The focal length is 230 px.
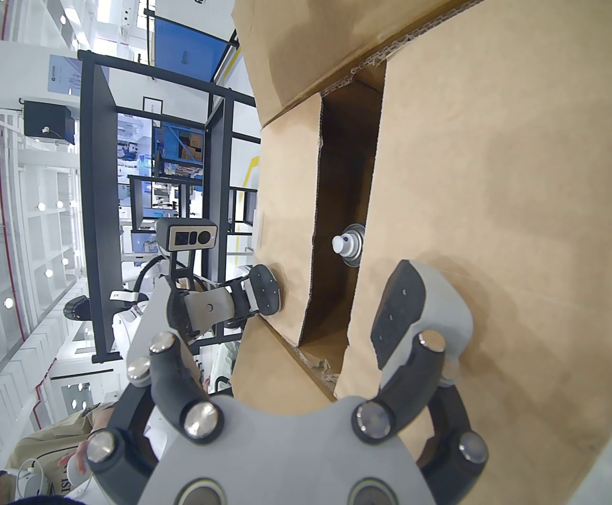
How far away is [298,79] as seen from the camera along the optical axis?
0.599 ft

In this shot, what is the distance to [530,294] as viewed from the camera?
0.252 ft

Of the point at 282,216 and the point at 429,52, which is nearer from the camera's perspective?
the point at 429,52

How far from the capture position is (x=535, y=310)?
76 mm

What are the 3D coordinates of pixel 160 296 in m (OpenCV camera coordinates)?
(-0.060, 0.018, 0.099)

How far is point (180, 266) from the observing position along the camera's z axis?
286mm

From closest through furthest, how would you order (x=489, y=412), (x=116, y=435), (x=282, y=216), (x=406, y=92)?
(x=116, y=435) < (x=489, y=412) < (x=406, y=92) < (x=282, y=216)

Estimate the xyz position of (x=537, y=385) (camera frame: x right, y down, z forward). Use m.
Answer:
(0.086, 0.047, 0.076)

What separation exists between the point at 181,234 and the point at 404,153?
0.831ft

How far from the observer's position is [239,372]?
31.1cm

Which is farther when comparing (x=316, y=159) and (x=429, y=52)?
(x=316, y=159)

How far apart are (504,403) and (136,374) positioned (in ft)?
0.444

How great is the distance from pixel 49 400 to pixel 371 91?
5.544m

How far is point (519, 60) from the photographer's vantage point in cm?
7.1

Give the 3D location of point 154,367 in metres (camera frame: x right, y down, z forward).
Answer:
(-0.046, 0.036, 0.072)

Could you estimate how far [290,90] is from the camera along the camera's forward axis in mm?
196

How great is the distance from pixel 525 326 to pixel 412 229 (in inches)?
2.27

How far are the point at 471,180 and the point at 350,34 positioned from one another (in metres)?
0.115

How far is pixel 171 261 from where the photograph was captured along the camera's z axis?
26.9 cm

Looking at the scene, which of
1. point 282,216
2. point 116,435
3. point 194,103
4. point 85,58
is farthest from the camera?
point 194,103

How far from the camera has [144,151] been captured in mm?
2492

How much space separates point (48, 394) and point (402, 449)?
5493 millimetres
